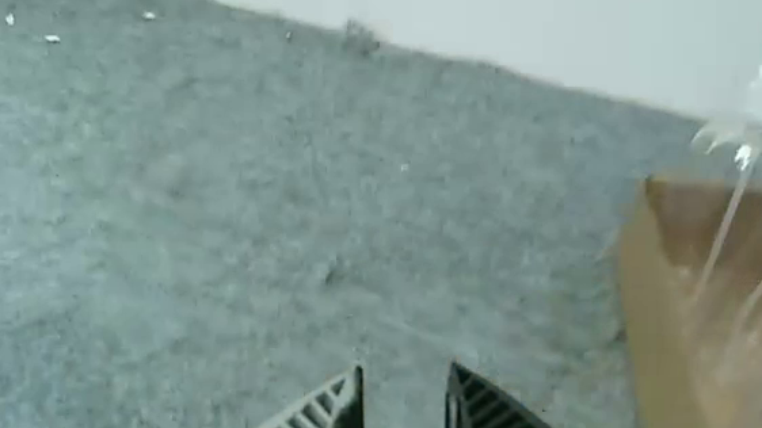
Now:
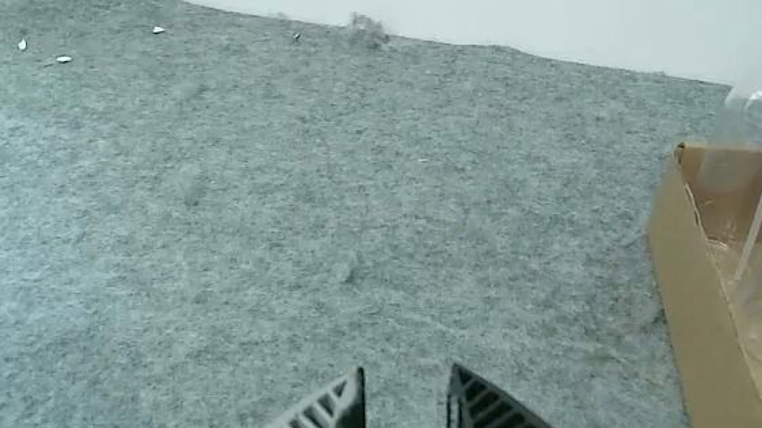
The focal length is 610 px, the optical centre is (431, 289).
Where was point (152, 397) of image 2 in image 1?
[127, 383]
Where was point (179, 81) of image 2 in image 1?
[169, 70]
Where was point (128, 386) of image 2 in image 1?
[104, 371]
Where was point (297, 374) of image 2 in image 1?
[272, 369]
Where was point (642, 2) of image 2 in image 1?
[623, 31]
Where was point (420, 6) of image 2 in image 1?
[412, 15]
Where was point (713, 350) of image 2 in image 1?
[666, 369]
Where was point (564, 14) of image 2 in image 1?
[550, 36]
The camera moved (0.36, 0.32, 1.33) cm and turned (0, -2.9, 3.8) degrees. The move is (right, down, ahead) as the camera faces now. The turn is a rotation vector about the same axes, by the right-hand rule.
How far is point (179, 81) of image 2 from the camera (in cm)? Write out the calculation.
Same point in image 1: (169, 70)
Lens distortion: small
Without the rotation = (169, 70) rotated by (0, 2.9, -3.8) degrees = (191, 91)
Shift in x = 191 − 179 = 12 px
Pixels from centre = 191 − 431 = -240 px
Depth = (focal length × move right − pixels from centre × move ahead) ÷ shift = (610 × 0.36 − (-240) × 1.33) ÷ 12 = (219.6 − (-319.2)) ÷ 12 = 538.8 ÷ 12 = 44.9 cm
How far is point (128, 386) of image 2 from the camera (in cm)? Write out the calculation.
Same point in image 1: (104, 371)
Lens distortion: small
Without the rotation = (104, 371) rotated by (0, 2.9, -3.8) degrees = (149, 389)
Shift in x = 149 − 128 = 21 px
Pixels from centre = 149 − 431 = -282 px
Depth = (focal length × move right − pixels from centre × move ahead) ÷ shift = (610 × 0.36 − (-282) × 1.33) ÷ 21 = (219.6 − (-375.06)) ÷ 21 = 594.66 ÷ 21 = 28.3 cm
